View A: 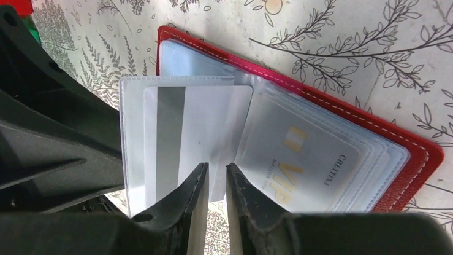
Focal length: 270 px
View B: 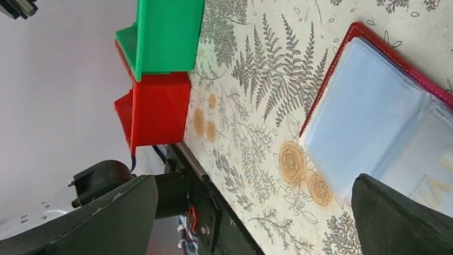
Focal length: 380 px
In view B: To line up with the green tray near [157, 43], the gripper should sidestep left.
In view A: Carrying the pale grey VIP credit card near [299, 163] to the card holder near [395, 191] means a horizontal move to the right in the frame.
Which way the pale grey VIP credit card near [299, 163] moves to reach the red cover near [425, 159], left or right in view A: right.
